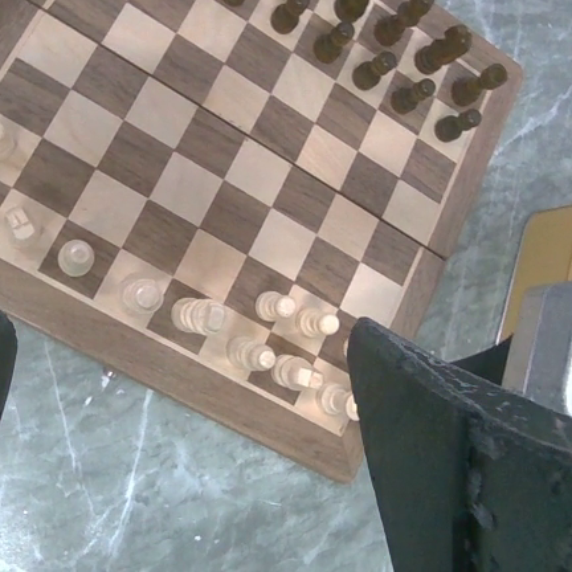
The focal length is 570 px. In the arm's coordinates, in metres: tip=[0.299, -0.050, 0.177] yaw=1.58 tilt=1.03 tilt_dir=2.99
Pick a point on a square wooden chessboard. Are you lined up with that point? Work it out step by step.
Square wooden chessboard: at (201, 154)
Spot straight below the gripper: (117, 325)
Offset right in the picture ≈ 0.043 m
Offset up in the picture ≈ 0.092 m
Picture right, in the arm's axes = (cos(yaw), sin(yaw)) = (cos(1.58), sin(1.58)) = (-0.009, 1.000)
Picture up, in the arm's axes = (-sin(yaw), cos(yaw)) = (-1.000, -0.009)
Move = offset right * picture right + offset up * picture up = 0.043 * (-0.009, 1.000) + 0.092 * (-1.000, -0.009) = (-0.092, 0.042) m
Goal = tip + move = (0.299, -0.050) + (-0.092, 0.042) = (0.207, -0.008) m
Length of the move = sqrt((-0.092)^2 + 0.042^2) = 0.101 m
Lined up (within 0.02 m)? 0.101 >= 0.02, so no
